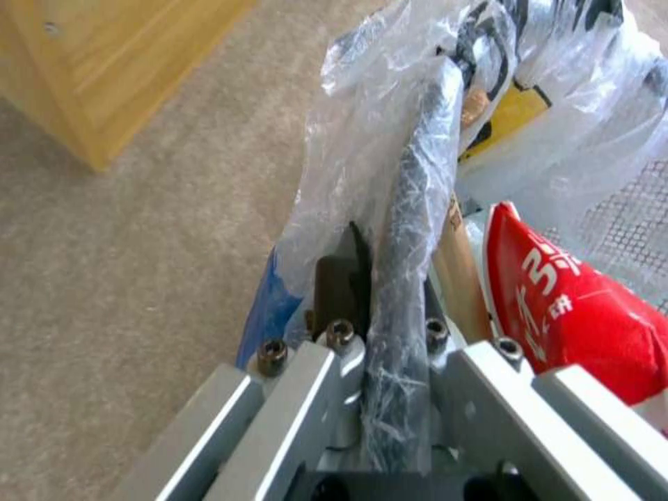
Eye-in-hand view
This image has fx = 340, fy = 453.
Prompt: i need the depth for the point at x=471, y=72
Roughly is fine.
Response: 121 mm

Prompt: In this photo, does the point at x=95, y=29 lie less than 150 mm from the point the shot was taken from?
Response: no

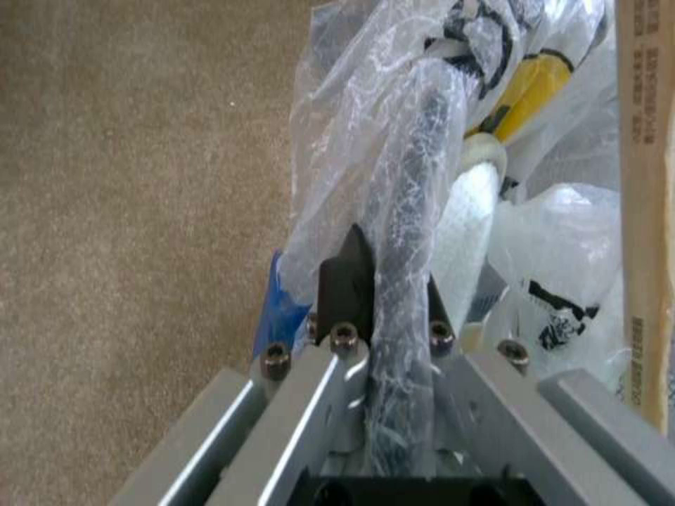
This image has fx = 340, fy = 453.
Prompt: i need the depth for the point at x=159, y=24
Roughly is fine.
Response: 493 mm

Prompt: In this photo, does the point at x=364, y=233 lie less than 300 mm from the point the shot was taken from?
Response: yes

